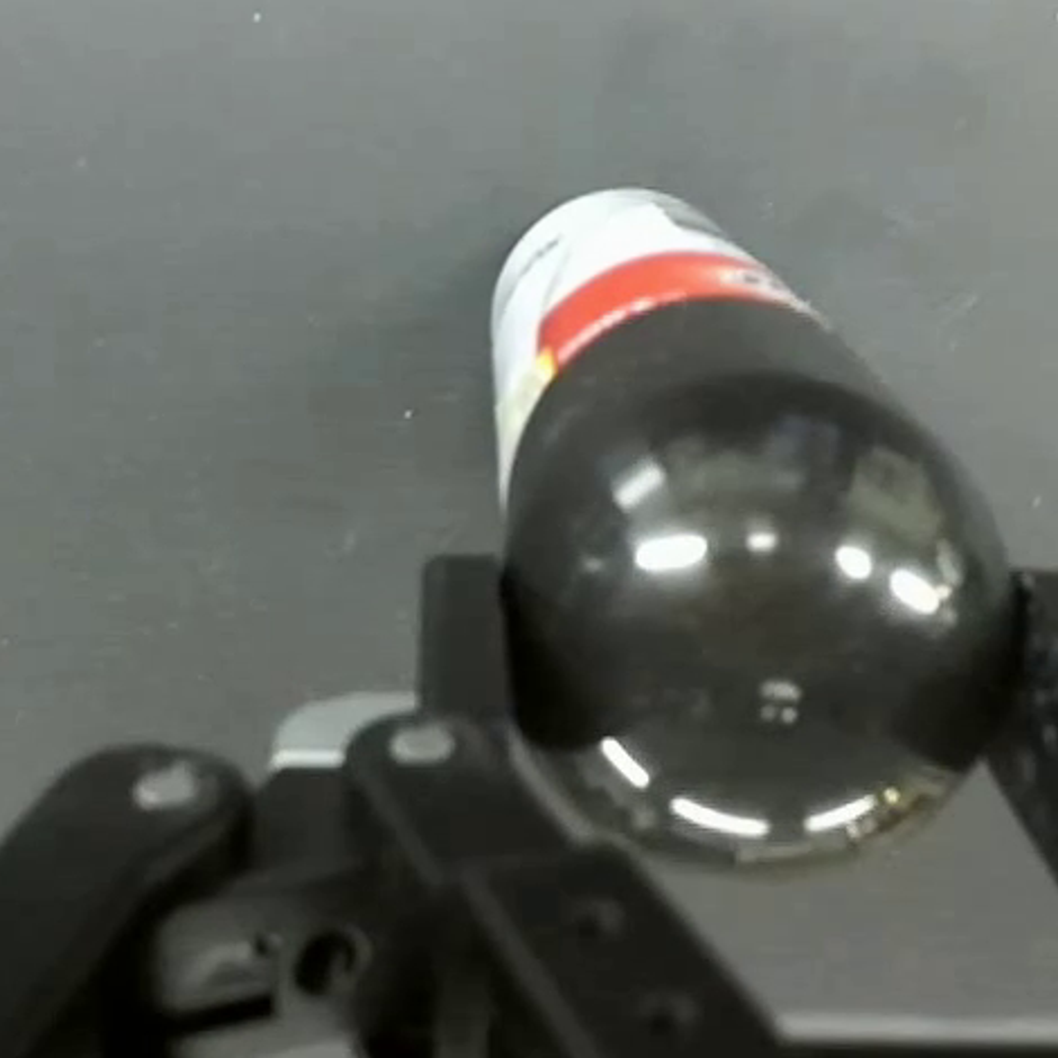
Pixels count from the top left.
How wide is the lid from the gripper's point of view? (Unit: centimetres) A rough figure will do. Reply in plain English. The lid has a width of 5 cm.
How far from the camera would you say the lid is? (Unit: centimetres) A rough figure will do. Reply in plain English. The camera depth at the lid is 15 cm.
